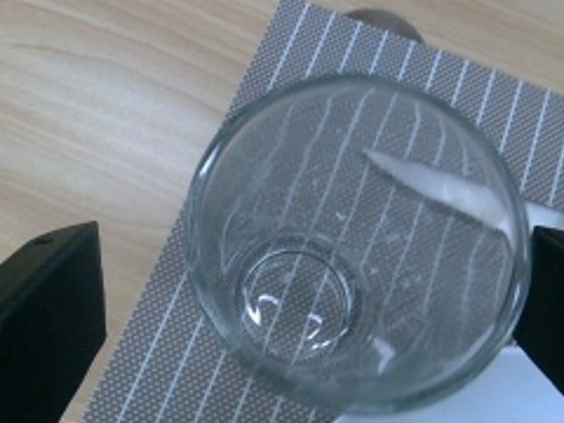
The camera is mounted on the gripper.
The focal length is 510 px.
How far back from the lens is the surface at (x=151, y=391)?
(A) 36.7 centimeters (B) 18.2 centimeters
B
For the log: distance between the surface at (x=193, y=313) and the surface at (x=113, y=144)?
(A) 7.8 centimeters (B) 14.3 centimeters (C) 4.3 centimeters (D) 26.0 centimeters
A
I need to know which is nearer the camera, the surface at (x=215, y=421) or the surface at (x=113, y=144).
(A) the surface at (x=113, y=144) (B) the surface at (x=215, y=421)
B
how far away is the surface at (x=198, y=104) from the camera in this shot
(A) 21.9 centimeters (B) 13.5 centimeters
A
Need depth of the surface at (x=165, y=146) from the camera.
(A) 21.2 centimeters (B) 14.4 centimeters
A
what is distance of the surface at (x=193, y=313) to the camera
(A) 7.0 centimeters (B) 4.2 centimeters (C) 19.2 centimeters (D) 11.6 centimeters
C
